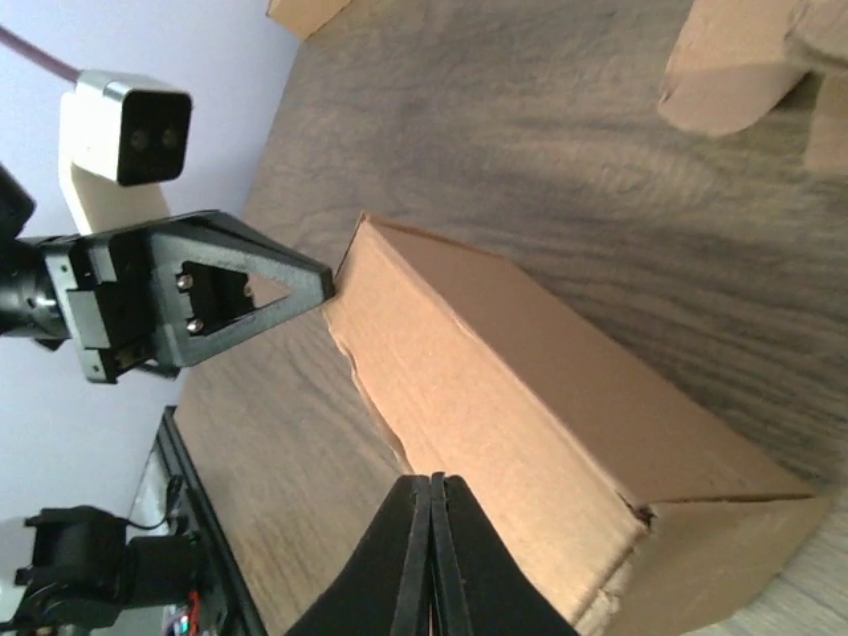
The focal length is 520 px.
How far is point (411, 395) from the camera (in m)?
0.18
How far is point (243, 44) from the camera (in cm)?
69.5
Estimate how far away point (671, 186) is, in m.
0.23
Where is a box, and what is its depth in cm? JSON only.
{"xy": [649, 522], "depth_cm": 10.7}
